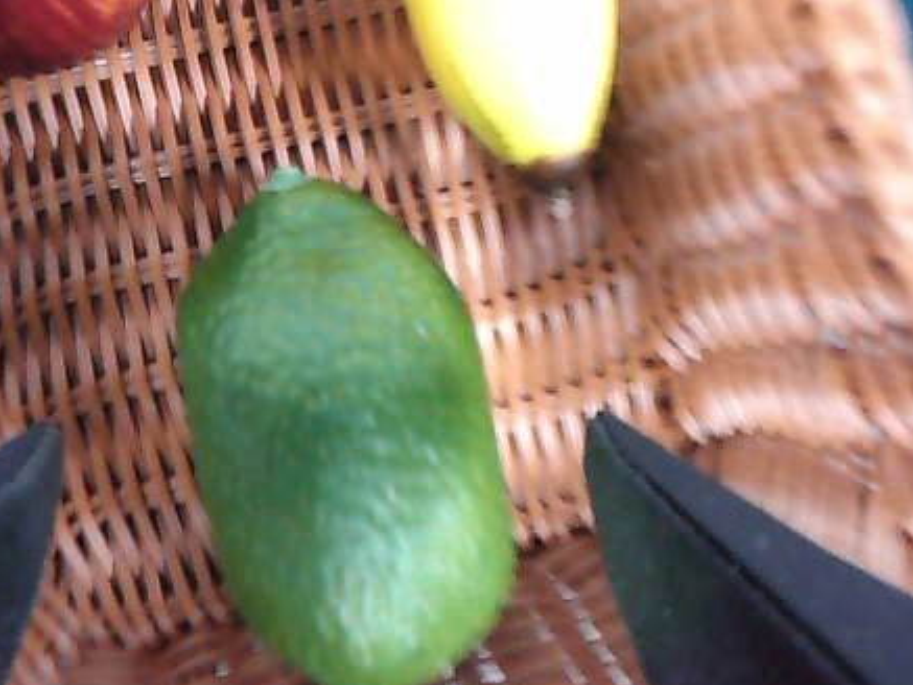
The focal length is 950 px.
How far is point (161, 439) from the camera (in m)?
0.194
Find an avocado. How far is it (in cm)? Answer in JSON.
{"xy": [343, 433], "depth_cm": 13.9}
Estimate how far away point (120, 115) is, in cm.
19.8
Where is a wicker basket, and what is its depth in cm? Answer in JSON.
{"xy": [728, 237], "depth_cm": 17.2}
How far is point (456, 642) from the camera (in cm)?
14.7
